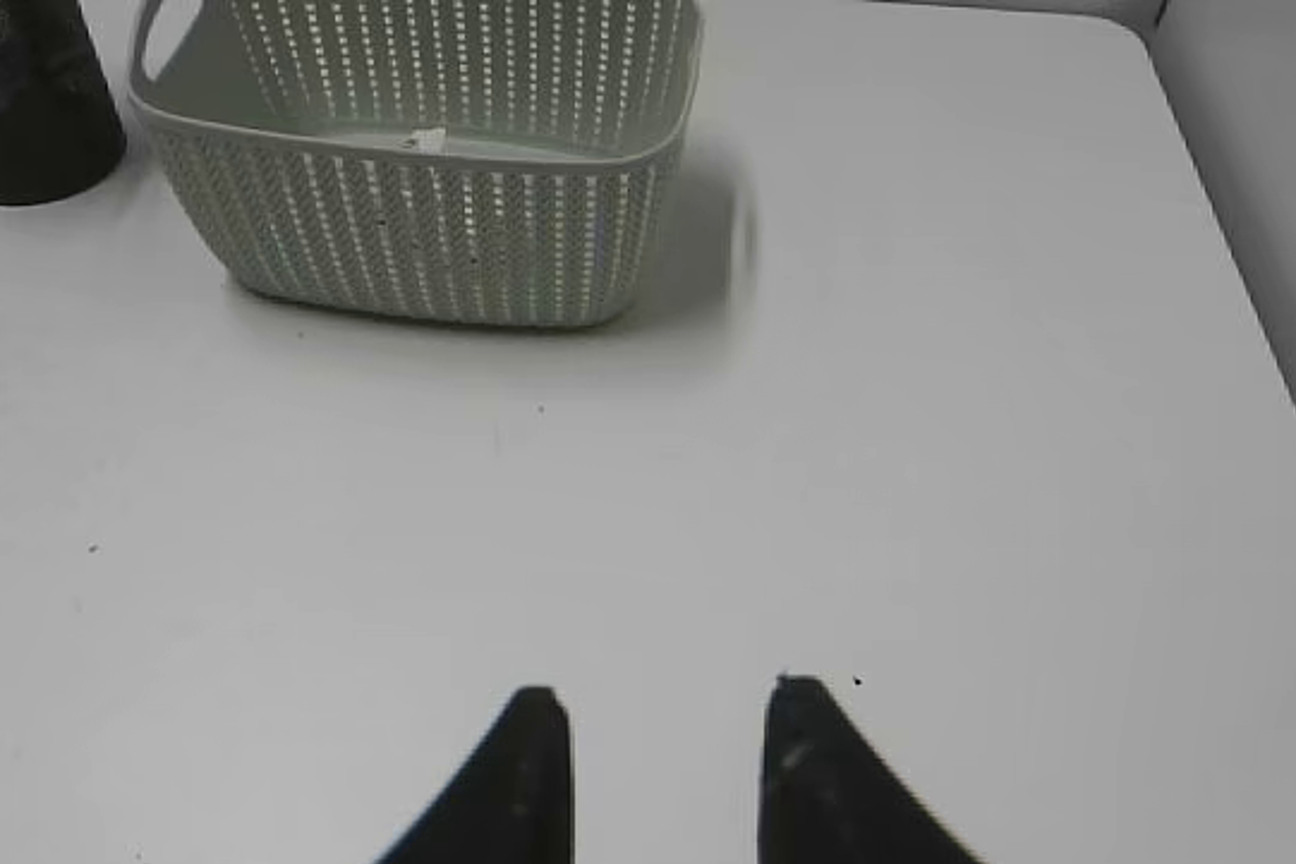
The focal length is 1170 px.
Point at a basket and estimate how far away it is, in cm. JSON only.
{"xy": [293, 113], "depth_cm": 53.9}
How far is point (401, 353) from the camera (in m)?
0.474
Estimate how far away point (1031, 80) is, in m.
0.628
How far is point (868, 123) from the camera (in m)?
0.595
